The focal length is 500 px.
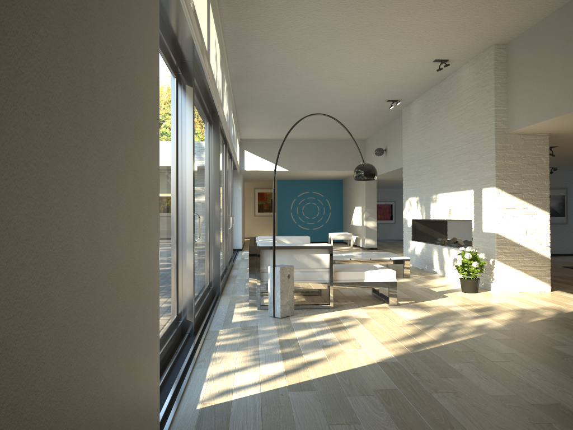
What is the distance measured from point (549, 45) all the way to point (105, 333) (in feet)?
18.0

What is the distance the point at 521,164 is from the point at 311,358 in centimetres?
420

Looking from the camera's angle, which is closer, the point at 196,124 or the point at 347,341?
the point at 347,341

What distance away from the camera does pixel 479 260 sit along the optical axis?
6.01m

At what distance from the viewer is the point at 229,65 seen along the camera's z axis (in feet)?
22.7

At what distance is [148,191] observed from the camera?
1862mm

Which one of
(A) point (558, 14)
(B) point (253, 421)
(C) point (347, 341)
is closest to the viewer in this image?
(B) point (253, 421)

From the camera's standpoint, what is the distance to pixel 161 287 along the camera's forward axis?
3.34 m

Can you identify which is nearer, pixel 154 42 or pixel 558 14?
pixel 154 42

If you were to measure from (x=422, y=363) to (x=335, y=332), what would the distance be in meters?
0.96

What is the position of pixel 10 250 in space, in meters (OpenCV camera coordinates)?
(-0.45, 0.07, 0.80)

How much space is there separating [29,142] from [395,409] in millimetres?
2143

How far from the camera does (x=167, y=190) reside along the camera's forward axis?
355cm

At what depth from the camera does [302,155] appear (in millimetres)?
13682

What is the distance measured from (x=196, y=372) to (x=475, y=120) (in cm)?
518

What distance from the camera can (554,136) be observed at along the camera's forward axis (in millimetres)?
6359

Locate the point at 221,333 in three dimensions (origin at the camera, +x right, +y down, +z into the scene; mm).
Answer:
(-528, 1011, 4021)

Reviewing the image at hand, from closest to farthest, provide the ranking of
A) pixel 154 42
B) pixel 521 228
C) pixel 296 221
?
pixel 154 42
pixel 521 228
pixel 296 221

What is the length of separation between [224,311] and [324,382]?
228cm

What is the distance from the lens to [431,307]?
16.8ft

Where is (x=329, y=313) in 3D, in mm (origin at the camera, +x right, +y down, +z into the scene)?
(422, 1019, 4833)

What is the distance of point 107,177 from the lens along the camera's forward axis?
52.7 inches

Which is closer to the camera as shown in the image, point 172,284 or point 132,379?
point 132,379
